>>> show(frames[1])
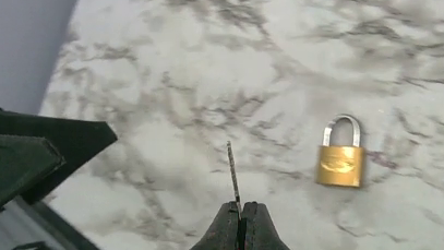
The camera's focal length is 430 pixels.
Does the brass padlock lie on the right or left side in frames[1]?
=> Right
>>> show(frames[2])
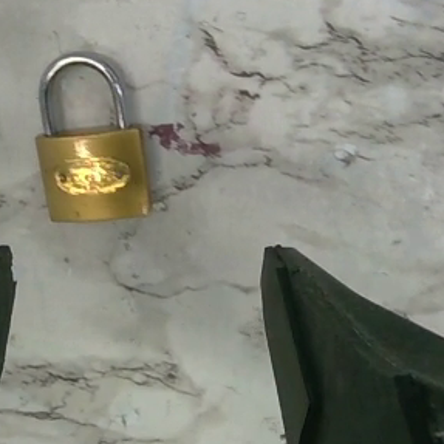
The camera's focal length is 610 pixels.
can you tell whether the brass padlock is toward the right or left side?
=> Left
